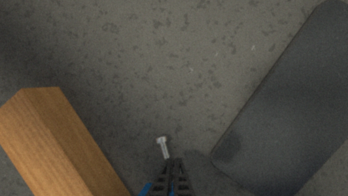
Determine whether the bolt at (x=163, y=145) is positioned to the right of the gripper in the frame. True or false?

False.

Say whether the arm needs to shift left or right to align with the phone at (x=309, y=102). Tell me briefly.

Should be right.

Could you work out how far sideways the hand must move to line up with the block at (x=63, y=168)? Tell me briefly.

About 9.1 centimeters to the left, I think.

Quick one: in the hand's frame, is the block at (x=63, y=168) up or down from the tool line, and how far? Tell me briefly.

About 1.4 centimeters down.

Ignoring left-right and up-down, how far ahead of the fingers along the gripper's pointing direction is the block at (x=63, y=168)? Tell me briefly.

Looks like 0.8 centimeters.

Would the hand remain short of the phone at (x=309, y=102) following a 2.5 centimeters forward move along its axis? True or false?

False.

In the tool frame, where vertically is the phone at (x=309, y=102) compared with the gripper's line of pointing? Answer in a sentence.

Go 4.1 centimeters up.

